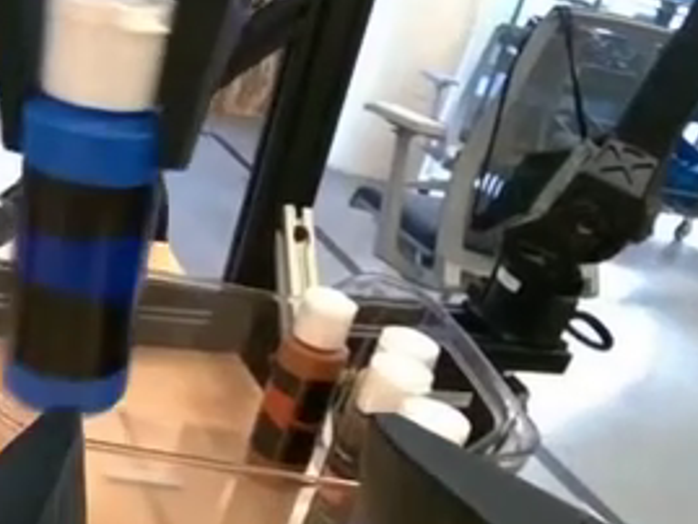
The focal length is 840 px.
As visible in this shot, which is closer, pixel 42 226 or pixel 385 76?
pixel 42 226

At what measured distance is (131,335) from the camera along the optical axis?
19.9 centimetres

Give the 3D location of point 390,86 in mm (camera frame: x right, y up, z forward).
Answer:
(176, 838, 4218)

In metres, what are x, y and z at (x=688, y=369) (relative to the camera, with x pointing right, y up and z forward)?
(1.225, -0.406, 3.396)

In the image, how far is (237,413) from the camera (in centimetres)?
48.8

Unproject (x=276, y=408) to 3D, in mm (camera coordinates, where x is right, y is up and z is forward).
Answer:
(-38, -75, 428)

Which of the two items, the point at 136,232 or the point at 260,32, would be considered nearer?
the point at 136,232

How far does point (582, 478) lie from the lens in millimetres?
2359

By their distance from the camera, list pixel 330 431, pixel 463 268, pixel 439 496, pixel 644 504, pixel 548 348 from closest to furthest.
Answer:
1. pixel 439 496
2. pixel 330 431
3. pixel 548 348
4. pixel 463 268
5. pixel 644 504

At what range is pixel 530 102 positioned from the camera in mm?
1991

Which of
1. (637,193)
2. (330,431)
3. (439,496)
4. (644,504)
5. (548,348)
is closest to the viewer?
(439,496)

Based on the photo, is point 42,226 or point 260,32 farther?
point 260,32

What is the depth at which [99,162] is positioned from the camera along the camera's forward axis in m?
0.172

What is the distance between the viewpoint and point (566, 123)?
1984mm

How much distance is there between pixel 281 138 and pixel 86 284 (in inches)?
13.51

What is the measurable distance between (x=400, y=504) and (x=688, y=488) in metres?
2.631

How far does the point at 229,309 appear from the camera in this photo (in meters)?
0.540

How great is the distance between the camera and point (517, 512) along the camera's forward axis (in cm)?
7.9

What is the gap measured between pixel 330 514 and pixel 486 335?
0.382 m

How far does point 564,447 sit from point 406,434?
251.1 cm

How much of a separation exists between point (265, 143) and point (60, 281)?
0.352m

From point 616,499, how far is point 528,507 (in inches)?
94.51

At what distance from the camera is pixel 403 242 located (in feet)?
7.155
